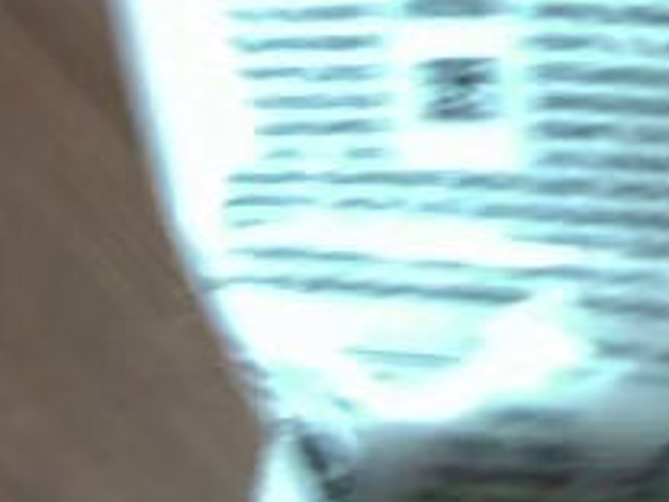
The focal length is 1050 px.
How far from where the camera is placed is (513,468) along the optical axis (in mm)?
87

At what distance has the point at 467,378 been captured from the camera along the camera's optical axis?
0.280 feet

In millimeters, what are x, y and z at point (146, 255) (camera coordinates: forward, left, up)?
(154, 25, -1)

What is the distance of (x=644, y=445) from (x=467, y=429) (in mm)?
15

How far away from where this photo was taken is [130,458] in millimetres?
176

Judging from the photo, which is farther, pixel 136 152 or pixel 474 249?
pixel 136 152

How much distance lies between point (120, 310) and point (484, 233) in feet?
0.305

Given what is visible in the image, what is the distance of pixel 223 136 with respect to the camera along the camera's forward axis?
0.089 meters

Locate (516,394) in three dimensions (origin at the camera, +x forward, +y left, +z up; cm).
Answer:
(8.4, -1.5, -1.2)

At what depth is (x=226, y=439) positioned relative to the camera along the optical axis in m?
0.157

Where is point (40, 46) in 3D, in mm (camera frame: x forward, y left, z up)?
(153, 39, 28)

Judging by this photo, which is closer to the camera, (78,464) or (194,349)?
(194,349)

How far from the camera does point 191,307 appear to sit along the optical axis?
0.152 meters

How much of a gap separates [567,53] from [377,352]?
30 mm

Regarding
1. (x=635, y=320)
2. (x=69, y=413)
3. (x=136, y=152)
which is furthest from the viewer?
(x=69, y=413)

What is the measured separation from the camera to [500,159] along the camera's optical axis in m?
0.078

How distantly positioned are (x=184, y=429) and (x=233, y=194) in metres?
0.080

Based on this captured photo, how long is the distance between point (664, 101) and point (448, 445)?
34 millimetres

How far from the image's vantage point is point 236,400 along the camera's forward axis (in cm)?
15.2

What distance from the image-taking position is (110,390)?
0.172m

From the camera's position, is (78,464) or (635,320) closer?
(635,320)

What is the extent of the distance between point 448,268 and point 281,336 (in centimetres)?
1.7

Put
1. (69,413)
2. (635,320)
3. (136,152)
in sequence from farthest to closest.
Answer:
(69,413), (136,152), (635,320)
